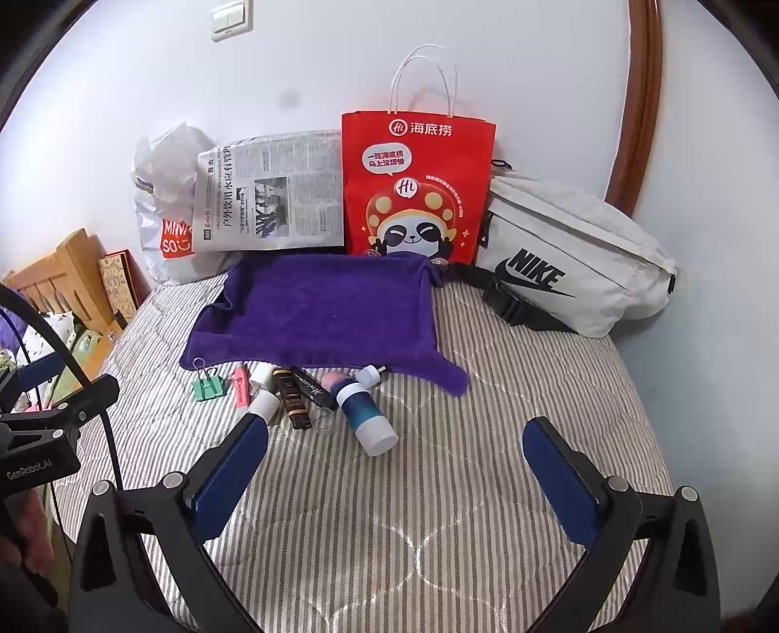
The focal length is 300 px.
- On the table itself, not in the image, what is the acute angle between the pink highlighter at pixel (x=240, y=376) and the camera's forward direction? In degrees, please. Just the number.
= 18
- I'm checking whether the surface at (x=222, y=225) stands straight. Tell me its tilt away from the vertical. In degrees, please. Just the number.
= 42
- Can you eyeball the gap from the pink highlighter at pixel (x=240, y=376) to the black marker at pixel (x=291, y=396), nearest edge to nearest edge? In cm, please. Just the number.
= 3.9
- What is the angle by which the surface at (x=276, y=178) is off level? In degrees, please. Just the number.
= 79
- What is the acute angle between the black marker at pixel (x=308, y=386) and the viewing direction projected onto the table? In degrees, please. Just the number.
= 49
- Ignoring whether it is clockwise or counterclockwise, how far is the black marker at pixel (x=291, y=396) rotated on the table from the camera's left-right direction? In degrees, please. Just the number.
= 61
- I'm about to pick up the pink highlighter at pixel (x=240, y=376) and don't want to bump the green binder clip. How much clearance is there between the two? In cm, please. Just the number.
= 1.5
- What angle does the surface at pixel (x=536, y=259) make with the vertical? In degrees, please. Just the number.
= 11
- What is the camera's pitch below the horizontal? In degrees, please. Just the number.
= 41
